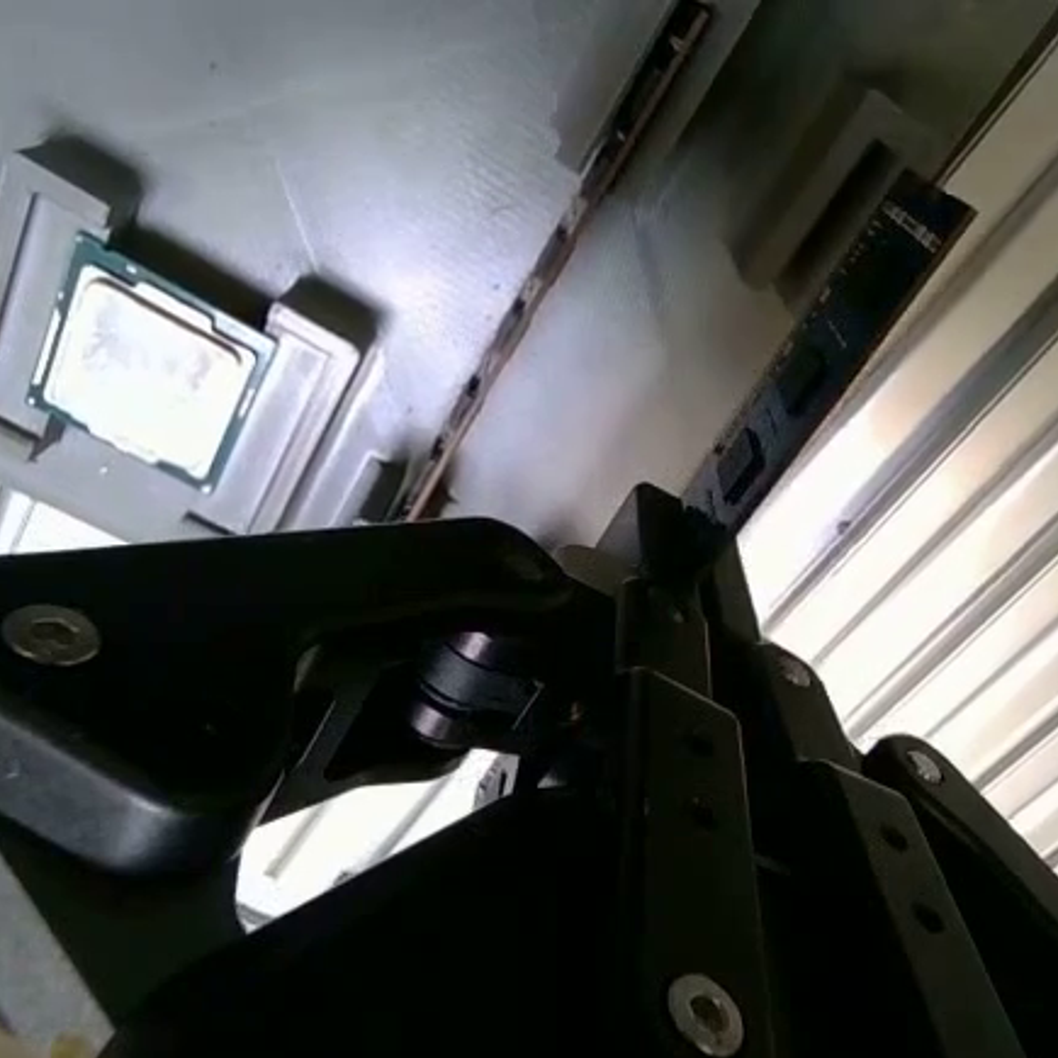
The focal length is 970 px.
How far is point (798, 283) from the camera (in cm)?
18.3
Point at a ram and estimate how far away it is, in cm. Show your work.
Location: (830, 319)
Edge pixels: (706, 510), (940, 190)
Span in pixels = sqrt((940 - 706)^2 + (510 - 190)^2) = 396 px
Actual span: about 5.2 cm
Distance = focal length * actual span / span in pixels = 970 * 5.2 / 396 = 12.7 cm
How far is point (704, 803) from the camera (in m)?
0.08
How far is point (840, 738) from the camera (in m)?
0.12
